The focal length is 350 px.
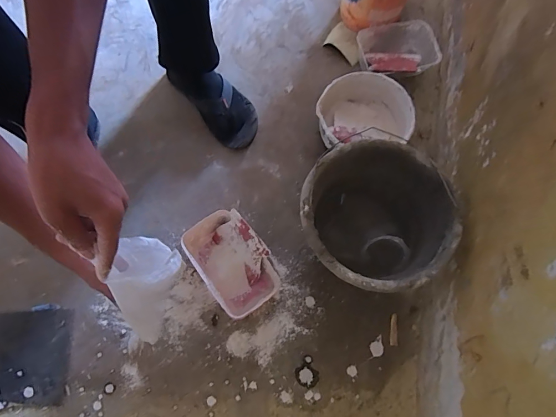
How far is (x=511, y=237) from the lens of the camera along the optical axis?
46.6cm

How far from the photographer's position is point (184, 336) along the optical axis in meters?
0.636

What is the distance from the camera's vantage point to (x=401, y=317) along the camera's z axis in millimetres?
664

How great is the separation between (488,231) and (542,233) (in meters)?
0.109

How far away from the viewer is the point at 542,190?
16.85 inches

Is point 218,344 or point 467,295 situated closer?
point 467,295

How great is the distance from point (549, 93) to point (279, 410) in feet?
2.031

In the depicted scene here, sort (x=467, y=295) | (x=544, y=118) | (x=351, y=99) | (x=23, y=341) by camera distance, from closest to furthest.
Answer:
(x=544, y=118), (x=467, y=295), (x=23, y=341), (x=351, y=99)

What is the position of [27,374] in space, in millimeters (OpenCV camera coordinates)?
(-453, 300, 599)

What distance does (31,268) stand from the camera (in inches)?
26.39

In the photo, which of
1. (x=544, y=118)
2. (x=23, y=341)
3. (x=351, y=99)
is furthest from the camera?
(x=351, y=99)

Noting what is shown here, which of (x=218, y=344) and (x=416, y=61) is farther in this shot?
(x=416, y=61)

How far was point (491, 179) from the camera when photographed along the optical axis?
0.541 meters

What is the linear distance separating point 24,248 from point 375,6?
89.6cm

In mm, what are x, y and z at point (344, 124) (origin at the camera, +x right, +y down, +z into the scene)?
(139, -176, 755)

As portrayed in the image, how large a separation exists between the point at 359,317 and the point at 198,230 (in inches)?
13.79

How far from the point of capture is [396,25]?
855 millimetres

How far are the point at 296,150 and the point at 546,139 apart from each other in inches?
17.54

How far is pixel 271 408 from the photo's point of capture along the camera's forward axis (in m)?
0.601

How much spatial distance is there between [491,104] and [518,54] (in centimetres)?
7.8

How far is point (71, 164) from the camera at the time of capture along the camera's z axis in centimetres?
29.2

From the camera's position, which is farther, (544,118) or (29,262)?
(29,262)

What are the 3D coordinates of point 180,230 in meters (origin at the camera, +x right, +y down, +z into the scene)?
(-0.199, 0.045, 0.702)
